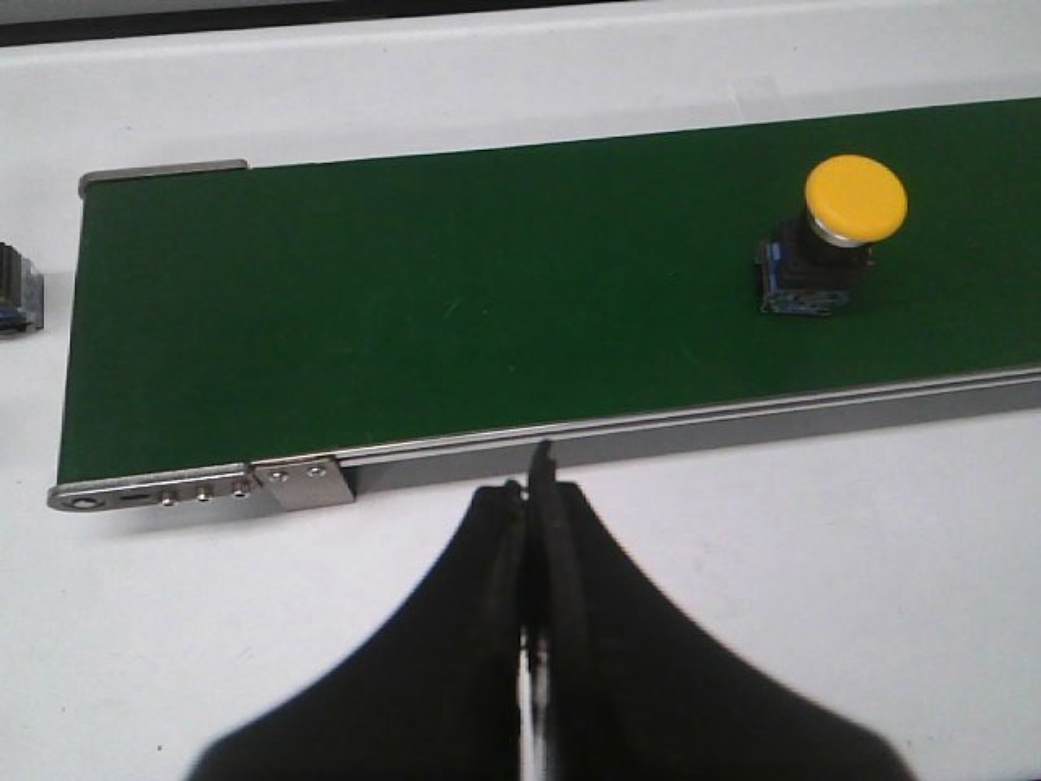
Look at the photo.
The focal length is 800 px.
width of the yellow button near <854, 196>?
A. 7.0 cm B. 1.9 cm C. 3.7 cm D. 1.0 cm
C.
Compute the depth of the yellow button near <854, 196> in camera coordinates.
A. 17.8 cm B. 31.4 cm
B.
